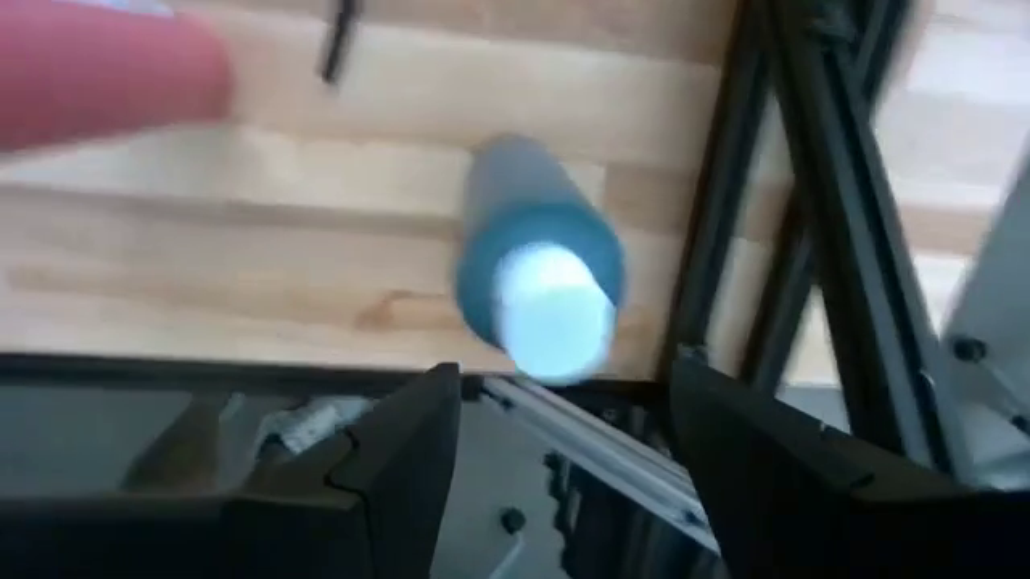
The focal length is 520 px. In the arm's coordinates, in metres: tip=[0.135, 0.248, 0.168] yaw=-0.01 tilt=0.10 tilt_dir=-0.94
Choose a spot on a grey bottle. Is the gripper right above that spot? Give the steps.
Grey bottle: pixel (539, 282)
Going straight down, the gripper lands at: (565, 340)
Offset right in the image ≈ -0.006 m
Offset up in the image ≈ 0.012 m
Image right, in the arm's axes = (cos(yaw), sin(yaw)) = (cos(-0.01), sin(-0.01)) = (1.000, -0.010)
Image up, in the arm's axes = (-sin(yaw), cos(yaw)) = (0.010, 1.000)
Move = offset right · image right + offset up · image up = -0.006 · (1.000, -0.010) + 0.012 · (0.010, 1.000) = (-0.006, 0.012) m
Target = tip + move = (0.135, 0.248) + (-0.006, 0.012) = (0.129, 0.260) m
Distance to move = √((-0.006)² + 0.012²) = 0.013 m
Lined up (within 0.02 m)? 0.013 < 0.02, so yes
